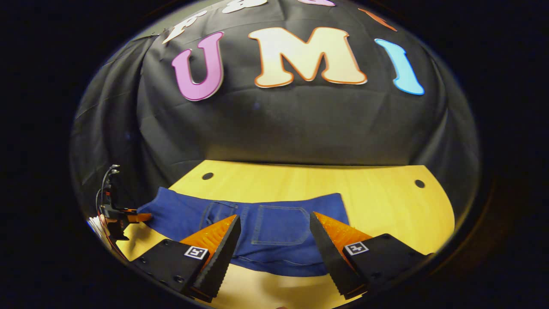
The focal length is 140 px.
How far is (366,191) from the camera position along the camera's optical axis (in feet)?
1.19

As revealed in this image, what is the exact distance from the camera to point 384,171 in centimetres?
42.4

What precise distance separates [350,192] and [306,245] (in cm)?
24.6

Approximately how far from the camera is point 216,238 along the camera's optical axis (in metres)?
0.09

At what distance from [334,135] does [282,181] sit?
0.26 meters

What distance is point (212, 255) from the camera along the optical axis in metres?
0.06

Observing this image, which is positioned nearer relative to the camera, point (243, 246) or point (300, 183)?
point (243, 246)

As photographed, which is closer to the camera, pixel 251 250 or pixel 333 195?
pixel 251 250

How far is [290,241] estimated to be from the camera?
0.23 metres

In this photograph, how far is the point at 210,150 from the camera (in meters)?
0.58

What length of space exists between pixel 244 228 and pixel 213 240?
0.20m

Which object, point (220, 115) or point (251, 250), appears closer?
point (251, 250)

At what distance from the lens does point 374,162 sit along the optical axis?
1.481ft

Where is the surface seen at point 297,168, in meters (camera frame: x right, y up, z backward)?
(0.090, -0.050, -0.549)

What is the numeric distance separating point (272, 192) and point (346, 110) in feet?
1.29

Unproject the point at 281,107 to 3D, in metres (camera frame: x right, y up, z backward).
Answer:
(0.019, 0.185, -0.418)

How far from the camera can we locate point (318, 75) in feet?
1.11

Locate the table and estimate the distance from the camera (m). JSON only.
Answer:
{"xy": [343, 184], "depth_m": 0.416}
